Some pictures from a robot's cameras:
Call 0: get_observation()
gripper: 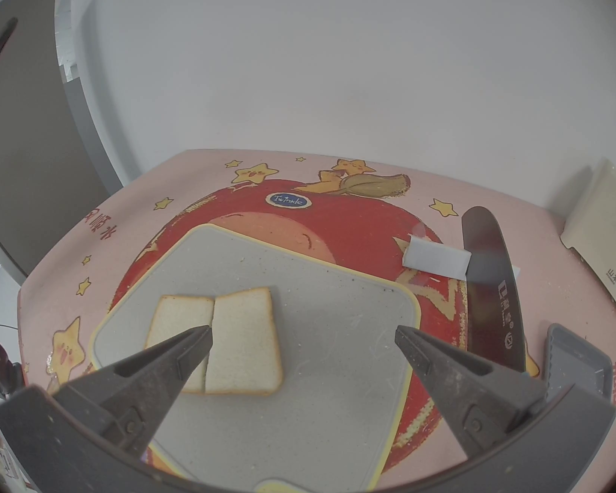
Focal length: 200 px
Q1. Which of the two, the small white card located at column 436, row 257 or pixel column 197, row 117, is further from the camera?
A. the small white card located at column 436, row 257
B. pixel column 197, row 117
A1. B

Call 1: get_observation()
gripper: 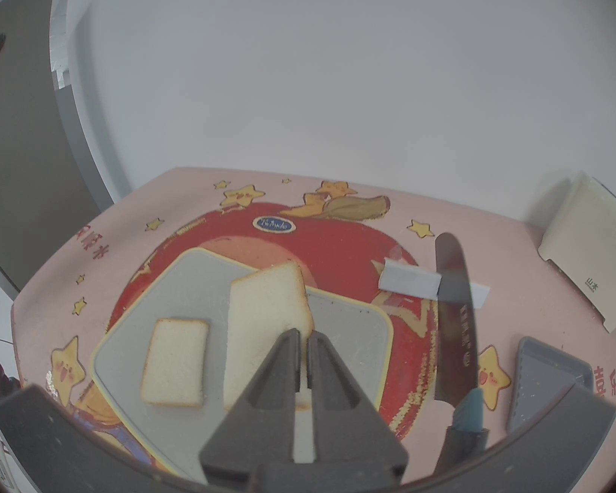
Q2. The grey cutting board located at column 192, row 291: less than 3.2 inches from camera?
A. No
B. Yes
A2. A

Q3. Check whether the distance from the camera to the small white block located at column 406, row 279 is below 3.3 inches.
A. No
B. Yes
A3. A

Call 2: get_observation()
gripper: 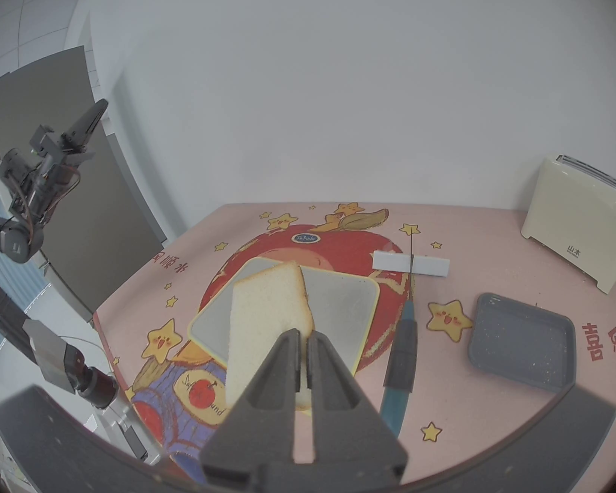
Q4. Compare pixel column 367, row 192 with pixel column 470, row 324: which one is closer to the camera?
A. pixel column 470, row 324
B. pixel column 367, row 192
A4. A

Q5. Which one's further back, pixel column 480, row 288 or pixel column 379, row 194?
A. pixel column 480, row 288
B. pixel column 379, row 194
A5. B

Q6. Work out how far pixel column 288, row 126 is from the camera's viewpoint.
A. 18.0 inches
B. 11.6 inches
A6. A

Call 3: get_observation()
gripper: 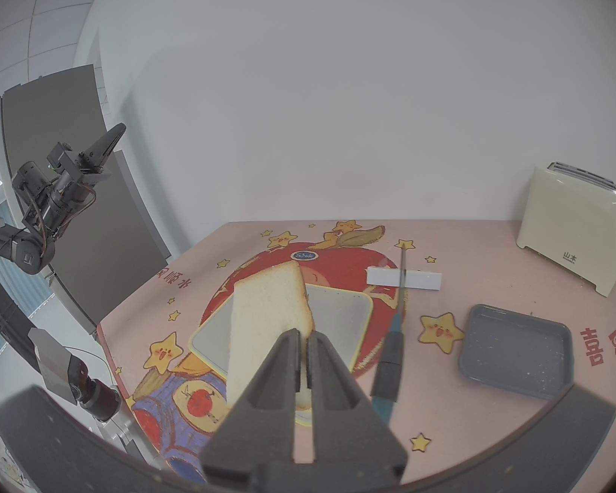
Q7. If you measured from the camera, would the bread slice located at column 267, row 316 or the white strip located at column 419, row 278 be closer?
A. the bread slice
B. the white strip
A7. A

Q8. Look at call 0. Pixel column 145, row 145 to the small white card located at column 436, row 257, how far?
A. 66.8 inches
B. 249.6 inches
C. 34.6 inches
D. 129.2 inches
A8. C

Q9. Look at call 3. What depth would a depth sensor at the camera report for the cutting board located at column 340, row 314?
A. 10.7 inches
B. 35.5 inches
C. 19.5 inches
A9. A

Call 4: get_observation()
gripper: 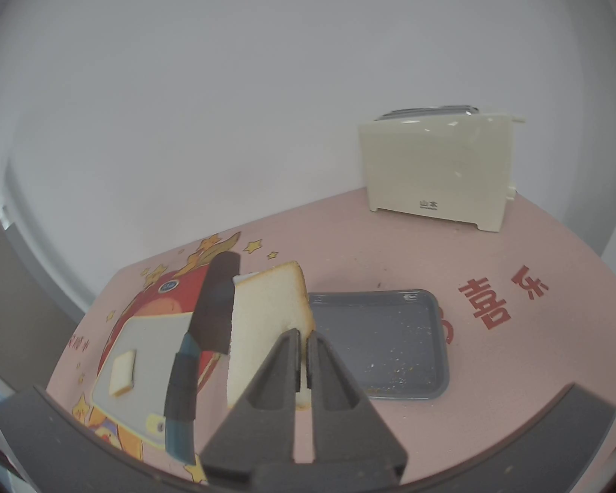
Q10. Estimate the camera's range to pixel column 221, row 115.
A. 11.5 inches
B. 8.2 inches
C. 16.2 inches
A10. A

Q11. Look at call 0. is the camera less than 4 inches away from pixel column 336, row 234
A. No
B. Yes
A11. A

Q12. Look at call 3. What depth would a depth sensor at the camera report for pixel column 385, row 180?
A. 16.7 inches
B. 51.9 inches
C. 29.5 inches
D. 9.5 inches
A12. A

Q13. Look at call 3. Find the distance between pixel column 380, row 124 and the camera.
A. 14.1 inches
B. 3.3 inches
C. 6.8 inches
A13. A

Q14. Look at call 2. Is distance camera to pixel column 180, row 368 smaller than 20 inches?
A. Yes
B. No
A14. A

